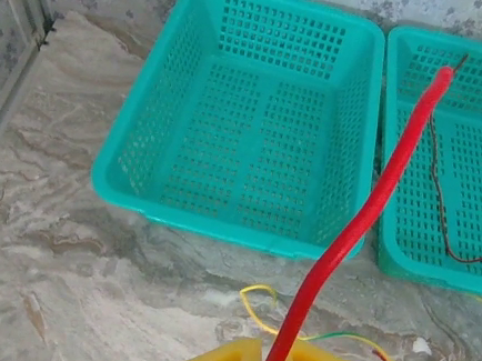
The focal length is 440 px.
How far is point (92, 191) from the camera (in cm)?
50.8
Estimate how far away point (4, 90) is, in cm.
58.2
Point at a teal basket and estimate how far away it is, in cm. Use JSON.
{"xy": [242, 139], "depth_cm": 57.1}
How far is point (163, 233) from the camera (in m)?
0.496
